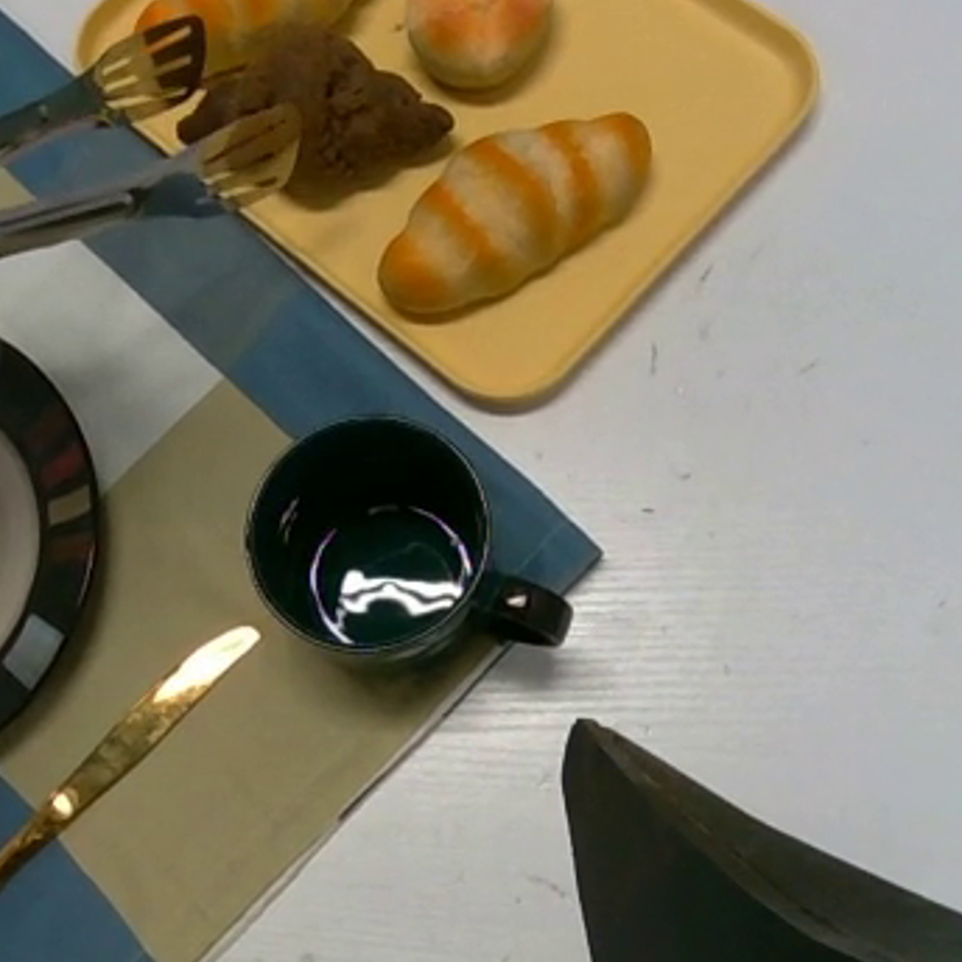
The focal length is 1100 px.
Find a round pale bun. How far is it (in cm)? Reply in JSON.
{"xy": [482, 4], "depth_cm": 48.2}
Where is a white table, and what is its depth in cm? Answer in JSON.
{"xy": [879, 639], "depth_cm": 43.8}
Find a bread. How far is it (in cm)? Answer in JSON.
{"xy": [334, 96], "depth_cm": 48.0}
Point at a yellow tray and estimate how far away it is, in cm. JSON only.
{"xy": [697, 54], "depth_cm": 49.4}
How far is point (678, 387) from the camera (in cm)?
47.1
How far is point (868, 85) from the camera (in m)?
0.48
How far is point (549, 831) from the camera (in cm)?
44.5
